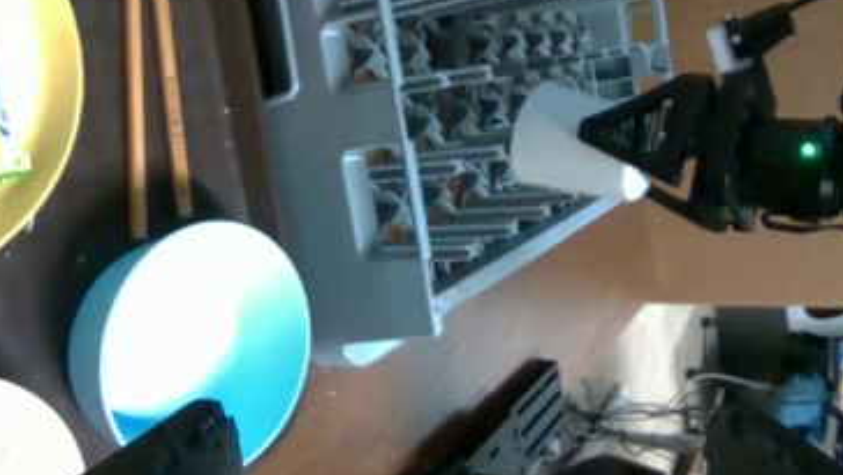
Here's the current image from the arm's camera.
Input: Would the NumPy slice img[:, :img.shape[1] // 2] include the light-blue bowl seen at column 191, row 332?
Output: yes
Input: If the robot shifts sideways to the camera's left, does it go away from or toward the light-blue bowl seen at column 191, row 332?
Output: toward
